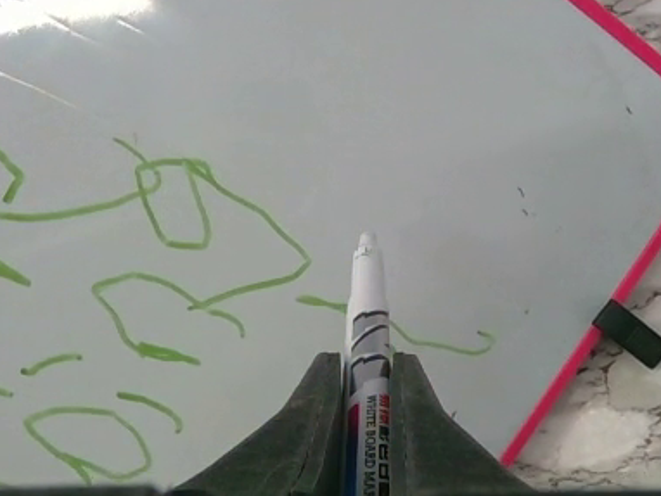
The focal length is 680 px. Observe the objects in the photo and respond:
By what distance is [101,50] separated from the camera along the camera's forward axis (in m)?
0.233

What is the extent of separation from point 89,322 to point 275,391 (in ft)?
0.235

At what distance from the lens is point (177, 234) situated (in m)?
0.247

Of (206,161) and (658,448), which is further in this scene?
(658,448)

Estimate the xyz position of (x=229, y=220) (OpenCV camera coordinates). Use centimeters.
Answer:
(-3.5, -1.0, 24.7)

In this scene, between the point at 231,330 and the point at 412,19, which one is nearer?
the point at 412,19

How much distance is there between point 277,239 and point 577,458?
161mm

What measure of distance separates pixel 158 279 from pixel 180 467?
0.243ft

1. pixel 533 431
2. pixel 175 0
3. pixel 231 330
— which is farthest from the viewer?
pixel 533 431

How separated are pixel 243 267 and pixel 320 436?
15.9cm

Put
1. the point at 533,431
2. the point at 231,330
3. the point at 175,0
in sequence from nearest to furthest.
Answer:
the point at 175,0 < the point at 231,330 < the point at 533,431

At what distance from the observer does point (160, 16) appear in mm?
231

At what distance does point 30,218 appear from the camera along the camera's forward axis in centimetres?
24.4

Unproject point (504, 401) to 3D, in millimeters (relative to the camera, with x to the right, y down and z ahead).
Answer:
(73, 65, 278)

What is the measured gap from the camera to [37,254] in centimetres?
24.7

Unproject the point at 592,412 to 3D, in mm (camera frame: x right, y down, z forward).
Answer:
(114, 72, 284)

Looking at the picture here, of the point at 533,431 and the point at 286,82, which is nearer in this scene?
the point at 286,82

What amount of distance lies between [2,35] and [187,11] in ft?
0.193

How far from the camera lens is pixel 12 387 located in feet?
0.844

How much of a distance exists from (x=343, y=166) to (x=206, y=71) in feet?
0.182

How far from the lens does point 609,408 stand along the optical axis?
11.02 inches

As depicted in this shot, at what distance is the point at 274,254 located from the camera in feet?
0.822

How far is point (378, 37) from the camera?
23.3 centimetres
